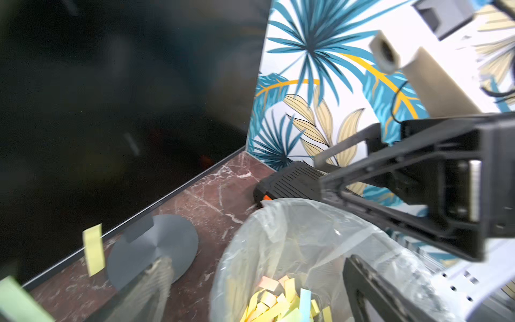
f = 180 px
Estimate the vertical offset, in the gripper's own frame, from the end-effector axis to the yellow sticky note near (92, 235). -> 4.8 in down
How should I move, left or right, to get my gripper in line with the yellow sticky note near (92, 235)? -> left
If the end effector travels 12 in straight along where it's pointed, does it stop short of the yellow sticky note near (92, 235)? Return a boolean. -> false
